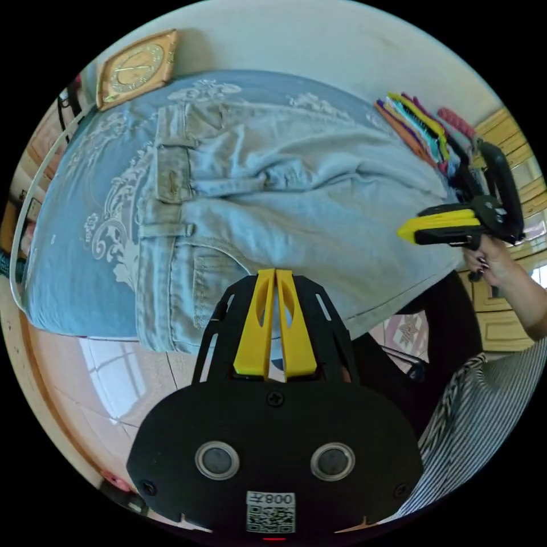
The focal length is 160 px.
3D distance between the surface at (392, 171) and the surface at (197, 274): 61.4 cm
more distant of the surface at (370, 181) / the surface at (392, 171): the surface at (392, 171)
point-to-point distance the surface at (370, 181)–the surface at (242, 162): 30.5 cm
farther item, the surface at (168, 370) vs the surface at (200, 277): the surface at (168, 370)
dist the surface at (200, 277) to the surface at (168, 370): 90.0 cm
